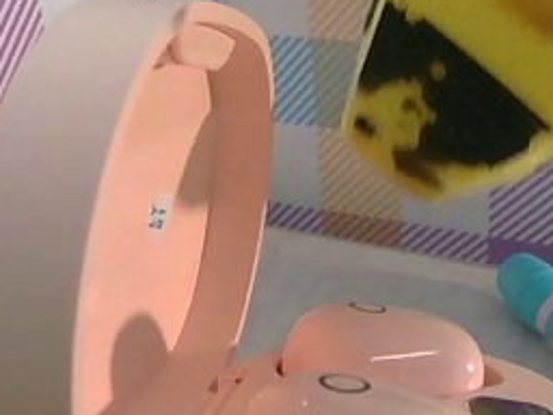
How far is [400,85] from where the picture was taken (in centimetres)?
9.6

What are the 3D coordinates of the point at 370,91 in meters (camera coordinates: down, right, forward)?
(-0.013, 0.011, 0.098)

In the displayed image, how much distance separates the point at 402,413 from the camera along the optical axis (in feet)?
0.20

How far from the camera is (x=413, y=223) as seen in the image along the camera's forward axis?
81.7 centimetres

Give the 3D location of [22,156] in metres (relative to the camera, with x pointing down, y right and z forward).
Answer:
(-0.003, -0.015, 0.052)

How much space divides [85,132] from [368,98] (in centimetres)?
5.1

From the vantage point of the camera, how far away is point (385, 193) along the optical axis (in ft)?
2.69

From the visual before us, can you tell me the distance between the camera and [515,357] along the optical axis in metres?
0.58

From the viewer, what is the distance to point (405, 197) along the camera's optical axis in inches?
31.82

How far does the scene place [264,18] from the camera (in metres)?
0.81

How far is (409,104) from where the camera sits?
0.317ft

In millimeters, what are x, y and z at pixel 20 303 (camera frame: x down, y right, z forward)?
(6, -16, 55)

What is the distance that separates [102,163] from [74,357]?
1.3cm

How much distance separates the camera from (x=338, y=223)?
0.86 m
